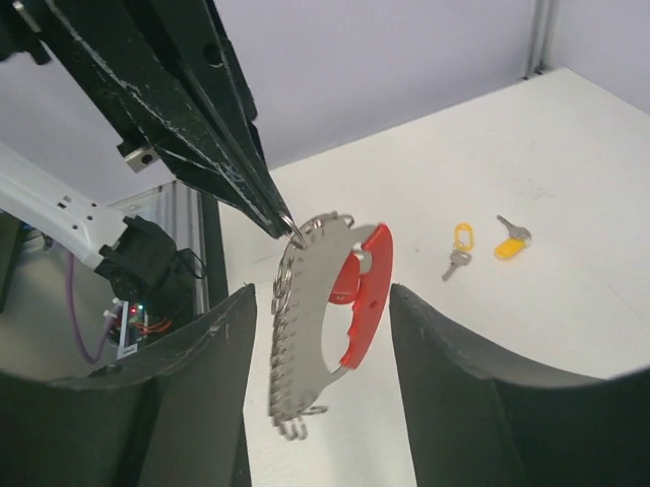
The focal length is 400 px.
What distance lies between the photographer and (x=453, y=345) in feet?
0.290

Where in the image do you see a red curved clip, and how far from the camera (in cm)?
(368, 289), 22.0 cm

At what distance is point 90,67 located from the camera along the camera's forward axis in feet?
0.547

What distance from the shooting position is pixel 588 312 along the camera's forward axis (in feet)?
1.430

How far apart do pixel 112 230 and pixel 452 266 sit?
0.417 m

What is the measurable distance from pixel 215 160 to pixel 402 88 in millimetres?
699

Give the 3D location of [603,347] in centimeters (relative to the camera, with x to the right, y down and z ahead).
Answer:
(29.0, 10.3, 40.9)

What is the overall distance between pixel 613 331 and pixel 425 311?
1.370ft

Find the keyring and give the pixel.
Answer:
(306,325)

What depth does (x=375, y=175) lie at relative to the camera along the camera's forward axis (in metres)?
0.666

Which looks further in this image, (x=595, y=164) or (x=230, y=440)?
(x=595, y=164)

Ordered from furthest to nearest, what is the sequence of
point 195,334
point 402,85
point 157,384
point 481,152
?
point 402,85 > point 481,152 > point 195,334 > point 157,384

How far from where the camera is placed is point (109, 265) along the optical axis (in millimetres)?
448

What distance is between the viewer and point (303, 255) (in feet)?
0.610

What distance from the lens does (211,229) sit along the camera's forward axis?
0.671 meters

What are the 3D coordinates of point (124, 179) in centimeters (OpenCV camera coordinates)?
(-39.1, -13.5, 76.3)

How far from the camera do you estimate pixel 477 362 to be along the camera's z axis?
0.254 feet

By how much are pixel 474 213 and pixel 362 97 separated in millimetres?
352
